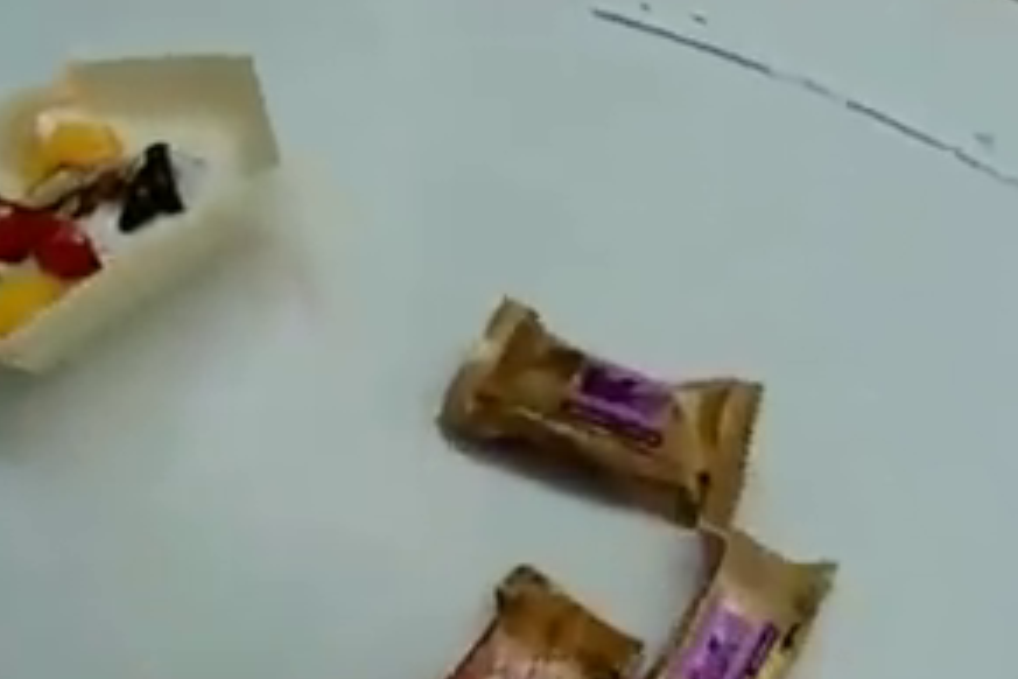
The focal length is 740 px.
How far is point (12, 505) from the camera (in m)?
0.187
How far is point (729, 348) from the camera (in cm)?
23.5
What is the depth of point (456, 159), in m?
0.308
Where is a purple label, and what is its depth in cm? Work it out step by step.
Position in the image: (620, 400)
Endpoints: (574, 383), (665, 418)
Apparent size = √((665 - 574)² + (418 - 383)²) = 97 px
Actual size ≈ 2.6 cm
Depth = focal length × actual size / apparent size = 740 × 2.6 / 97 = 19.8 cm
